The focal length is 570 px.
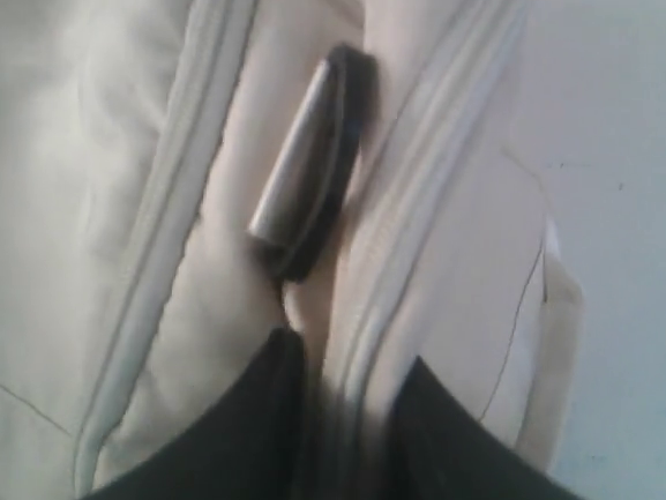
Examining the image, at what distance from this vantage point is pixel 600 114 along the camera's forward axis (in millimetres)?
293

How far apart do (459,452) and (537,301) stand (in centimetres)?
22.0

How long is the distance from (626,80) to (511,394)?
0.173m

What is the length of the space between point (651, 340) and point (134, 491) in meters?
0.264

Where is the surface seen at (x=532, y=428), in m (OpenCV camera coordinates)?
(0.092, 0.082, 0.266)

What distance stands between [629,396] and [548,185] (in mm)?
106

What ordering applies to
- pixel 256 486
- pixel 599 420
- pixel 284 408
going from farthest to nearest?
pixel 599 420, pixel 284 408, pixel 256 486

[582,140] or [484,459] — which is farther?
[582,140]

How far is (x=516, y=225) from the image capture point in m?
0.285

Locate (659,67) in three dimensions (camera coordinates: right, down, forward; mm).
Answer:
(170, -95, 292)

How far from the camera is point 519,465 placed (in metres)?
0.074

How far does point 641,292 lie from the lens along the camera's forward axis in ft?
0.889

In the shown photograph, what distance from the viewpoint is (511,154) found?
0.965 ft

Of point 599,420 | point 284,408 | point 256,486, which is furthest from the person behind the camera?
point 599,420

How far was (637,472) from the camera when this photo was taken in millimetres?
255

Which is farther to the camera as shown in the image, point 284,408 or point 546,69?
point 546,69

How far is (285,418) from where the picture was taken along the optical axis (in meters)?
0.083

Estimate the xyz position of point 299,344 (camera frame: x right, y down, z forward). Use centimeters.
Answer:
(-0.6, 1.8, 10.8)

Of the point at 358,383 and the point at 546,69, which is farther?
the point at 546,69

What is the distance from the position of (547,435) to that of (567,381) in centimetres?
2.6

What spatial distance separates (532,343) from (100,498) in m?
0.245

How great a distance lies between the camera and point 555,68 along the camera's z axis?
0.992 ft

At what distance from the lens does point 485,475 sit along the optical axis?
0.233ft
